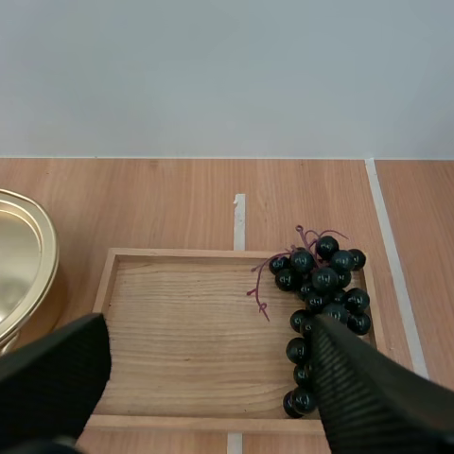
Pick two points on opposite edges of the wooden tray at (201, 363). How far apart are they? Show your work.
True span ≈ 15.6 cm
Edge pixels: (205, 428), (210, 251)
Span in the image = √((210 - 205)² + (428 - 251)²) = 177 px
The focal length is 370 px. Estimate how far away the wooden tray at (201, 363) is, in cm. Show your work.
Depth = focal length · true span / span in the image = 370 · 15.6 / 177 = 32.6 cm
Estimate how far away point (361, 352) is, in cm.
8.7
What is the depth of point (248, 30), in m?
0.331
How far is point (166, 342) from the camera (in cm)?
33.0
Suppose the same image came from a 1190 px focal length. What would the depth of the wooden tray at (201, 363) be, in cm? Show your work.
Depth = focal length · true span / span in the image = 1190 · 15.6 / 177 = 104.9 cm
